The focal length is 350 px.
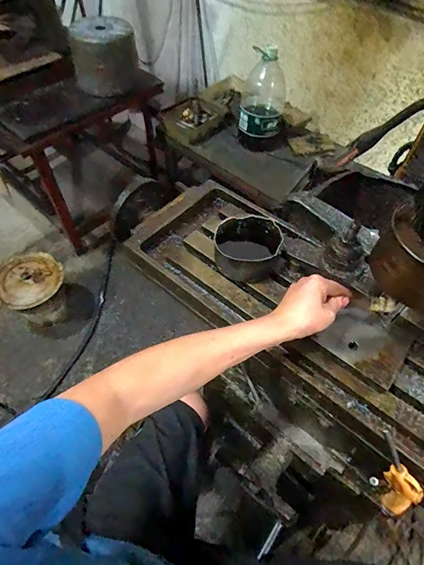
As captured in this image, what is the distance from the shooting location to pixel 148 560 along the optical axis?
18.80 inches

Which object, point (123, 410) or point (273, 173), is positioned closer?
point (123, 410)

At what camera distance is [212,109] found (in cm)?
174.0

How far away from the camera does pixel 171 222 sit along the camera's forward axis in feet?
2.217

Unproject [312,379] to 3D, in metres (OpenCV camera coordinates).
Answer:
(0.139, 0.135, 0.481)

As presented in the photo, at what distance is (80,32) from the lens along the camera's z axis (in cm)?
122.6

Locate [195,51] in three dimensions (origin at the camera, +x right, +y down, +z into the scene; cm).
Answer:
(-9.5, -130.2, 195.6)

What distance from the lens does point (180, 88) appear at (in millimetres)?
2071

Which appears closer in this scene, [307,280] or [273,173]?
[307,280]

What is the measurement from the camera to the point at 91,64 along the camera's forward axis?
1.273m

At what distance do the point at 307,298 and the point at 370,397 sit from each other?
0.174 m

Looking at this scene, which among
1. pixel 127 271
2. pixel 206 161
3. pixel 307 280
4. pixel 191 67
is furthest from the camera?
pixel 191 67

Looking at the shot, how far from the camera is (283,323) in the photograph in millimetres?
413

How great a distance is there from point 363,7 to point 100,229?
4.673 feet

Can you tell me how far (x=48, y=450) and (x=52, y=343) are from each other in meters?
1.353

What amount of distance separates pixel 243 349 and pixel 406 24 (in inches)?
61.03

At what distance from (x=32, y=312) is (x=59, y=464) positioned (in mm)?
1252

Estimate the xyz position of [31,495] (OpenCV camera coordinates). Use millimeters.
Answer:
(-120, 141, 230)

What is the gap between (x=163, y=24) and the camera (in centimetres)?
181.2

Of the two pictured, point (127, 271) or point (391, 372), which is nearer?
point (391, 372)

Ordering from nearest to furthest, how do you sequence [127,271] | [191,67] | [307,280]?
1. [307,280]
2. [127,271]
3. [191,67]

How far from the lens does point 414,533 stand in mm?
1090

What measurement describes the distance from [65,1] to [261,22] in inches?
50.76
